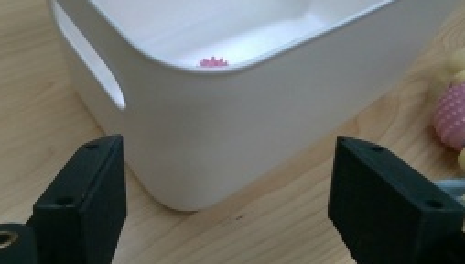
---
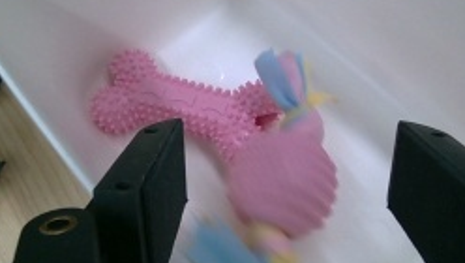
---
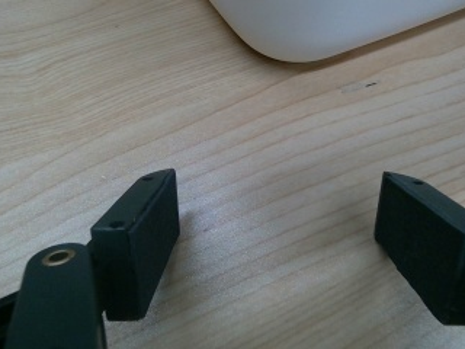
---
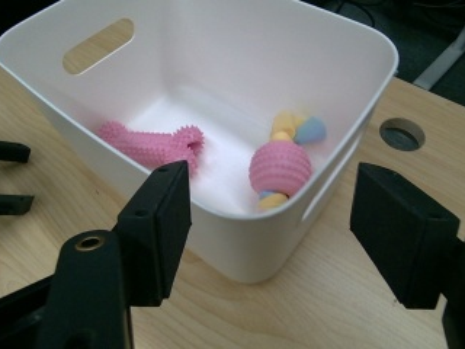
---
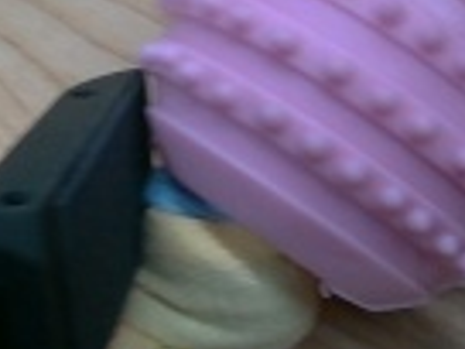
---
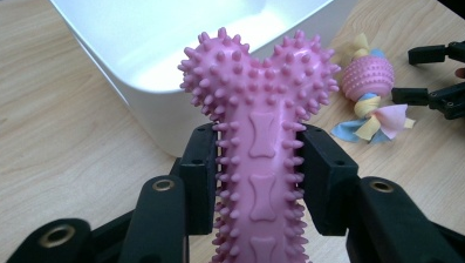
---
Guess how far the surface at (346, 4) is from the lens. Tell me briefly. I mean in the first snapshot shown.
Roughly 37.4 cm from the viewpoint.
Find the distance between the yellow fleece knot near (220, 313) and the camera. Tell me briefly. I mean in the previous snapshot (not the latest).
About 8.4 cm.
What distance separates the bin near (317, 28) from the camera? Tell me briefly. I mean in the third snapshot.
Its depth is about 12.5 cm.
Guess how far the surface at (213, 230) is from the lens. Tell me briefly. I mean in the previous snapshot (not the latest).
Around 8.4 cm.
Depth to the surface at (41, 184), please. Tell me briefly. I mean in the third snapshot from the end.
I'd estimate 34.8 cm.
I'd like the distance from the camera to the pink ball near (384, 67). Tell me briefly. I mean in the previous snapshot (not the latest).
Looks like 7.1 cm.
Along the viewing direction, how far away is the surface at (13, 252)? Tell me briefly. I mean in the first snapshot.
The surface at (13, 252) sits about 5.8 cm away.
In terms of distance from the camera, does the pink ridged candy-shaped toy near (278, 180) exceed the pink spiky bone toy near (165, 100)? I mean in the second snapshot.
No
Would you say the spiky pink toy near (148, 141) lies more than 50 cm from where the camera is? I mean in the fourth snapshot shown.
No
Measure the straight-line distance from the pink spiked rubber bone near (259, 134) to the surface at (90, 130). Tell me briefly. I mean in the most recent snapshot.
It's about 26.1 cm.
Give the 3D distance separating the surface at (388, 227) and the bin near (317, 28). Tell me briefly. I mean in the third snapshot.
8.4 cm or so.
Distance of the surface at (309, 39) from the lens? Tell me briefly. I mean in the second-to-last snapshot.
Roughly 7.2 cm.
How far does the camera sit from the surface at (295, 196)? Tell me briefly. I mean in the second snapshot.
The camera is 21.3 cm from the surface at (295, 196).
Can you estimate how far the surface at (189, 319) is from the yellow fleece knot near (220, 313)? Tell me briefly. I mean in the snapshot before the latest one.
0.4 cm or so.
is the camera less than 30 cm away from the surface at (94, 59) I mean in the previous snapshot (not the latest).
Yes
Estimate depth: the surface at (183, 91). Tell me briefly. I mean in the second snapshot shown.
It's 25.4 cm away.
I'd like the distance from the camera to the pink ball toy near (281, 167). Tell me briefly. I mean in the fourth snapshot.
That's 26.5 cm.
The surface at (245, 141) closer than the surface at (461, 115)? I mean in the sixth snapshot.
Yes
